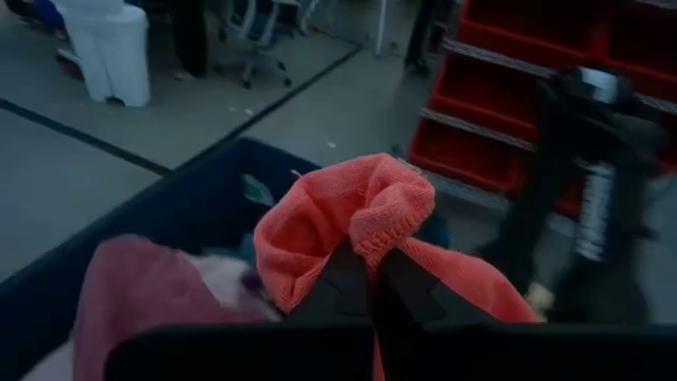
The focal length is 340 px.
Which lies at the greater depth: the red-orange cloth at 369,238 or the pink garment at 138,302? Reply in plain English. Depth comparison of the red-orange cloth at 369,238 and the pink garment at 138,302: the farther is the pink garment.
